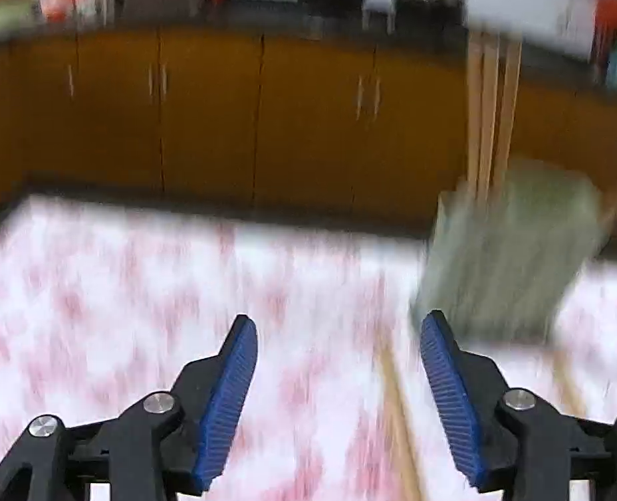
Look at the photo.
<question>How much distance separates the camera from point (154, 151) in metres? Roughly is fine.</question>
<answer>1.5 meters</answer>
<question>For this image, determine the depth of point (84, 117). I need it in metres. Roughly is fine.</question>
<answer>1.4 meters</answer>
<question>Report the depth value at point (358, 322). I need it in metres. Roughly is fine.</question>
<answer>0.4 meters</answer>
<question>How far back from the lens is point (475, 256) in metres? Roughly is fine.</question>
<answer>0.3 meters</answer>
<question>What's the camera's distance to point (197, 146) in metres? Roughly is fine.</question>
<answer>1.5 meters</answer>
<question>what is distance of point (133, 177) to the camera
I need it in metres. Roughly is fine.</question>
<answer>1.6 meters</answer>
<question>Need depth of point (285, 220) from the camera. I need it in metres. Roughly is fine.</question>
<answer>1.6 meters</answer>
